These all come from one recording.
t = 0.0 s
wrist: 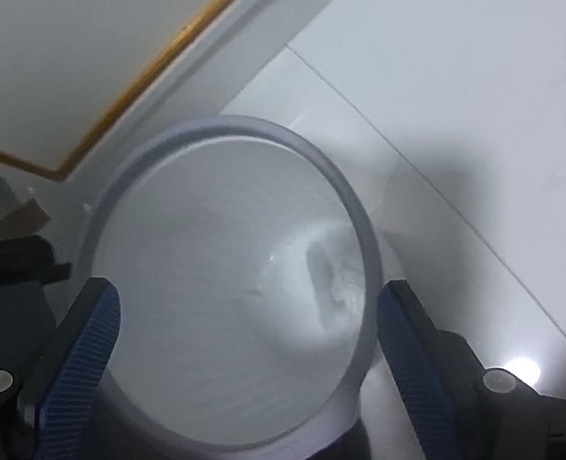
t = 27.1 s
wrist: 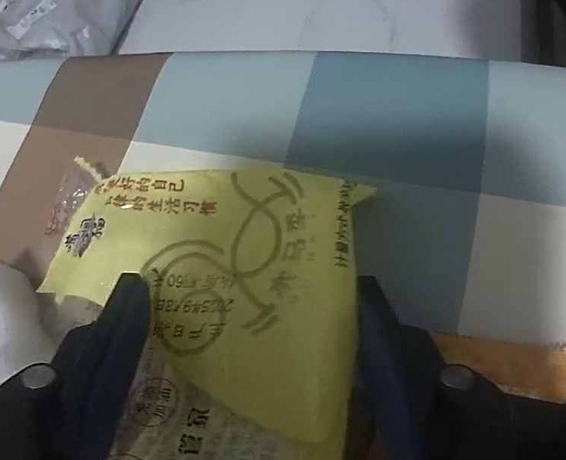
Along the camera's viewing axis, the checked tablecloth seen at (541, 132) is 13.1 cm out.
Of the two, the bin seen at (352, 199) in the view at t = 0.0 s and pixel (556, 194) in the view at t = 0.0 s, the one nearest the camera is the bin seen at (352, 199) in the view at t = 0.0 s.
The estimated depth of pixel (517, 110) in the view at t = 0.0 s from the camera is 42.0 cm.
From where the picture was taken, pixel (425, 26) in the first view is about 47.0 cm away.
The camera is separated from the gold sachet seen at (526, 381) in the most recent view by 10.6 cm.
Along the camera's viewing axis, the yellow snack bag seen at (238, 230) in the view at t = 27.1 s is 11.7 cm out.
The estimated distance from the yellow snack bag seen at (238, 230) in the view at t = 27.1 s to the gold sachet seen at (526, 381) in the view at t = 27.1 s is 8.6 cm.
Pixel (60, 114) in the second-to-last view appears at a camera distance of 42.0 cm.
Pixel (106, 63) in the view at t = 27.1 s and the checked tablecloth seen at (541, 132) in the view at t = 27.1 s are 18.1 cm apart.
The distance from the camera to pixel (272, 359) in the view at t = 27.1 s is 10.2 cm.
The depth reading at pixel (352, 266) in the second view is 11.2 cm.
